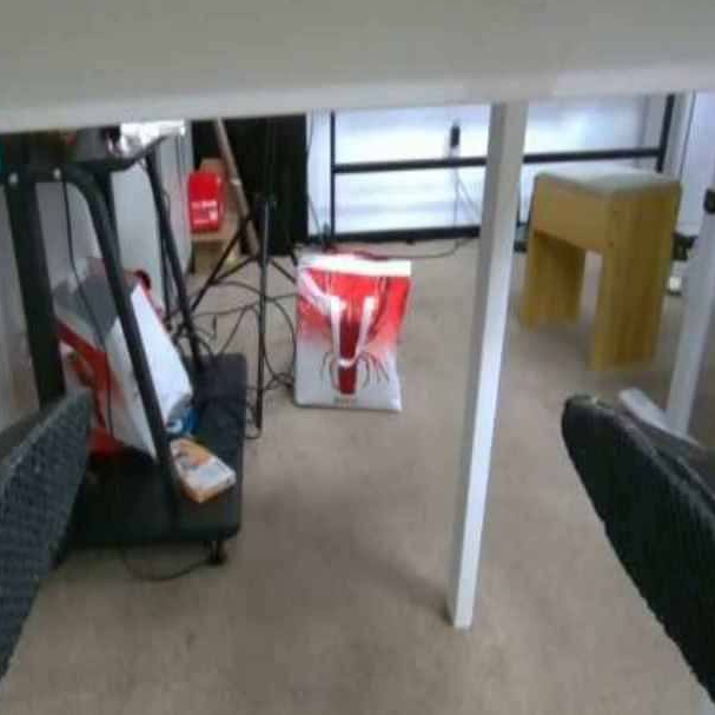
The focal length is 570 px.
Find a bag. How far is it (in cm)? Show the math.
Position in the image: (351, 293)
Endpoints: (297, 327), (399, 333)
Size in the image = √((399 − 297)² + (333 − 327)²) = 102 px
Actual size ≈ 26.2 cm
Depth = focal length × actual size / size in the image = 570 × 26.2 / 102 = 146.4 cm
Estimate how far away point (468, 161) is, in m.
2.734
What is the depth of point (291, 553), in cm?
112.1
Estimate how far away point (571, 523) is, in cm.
114.7
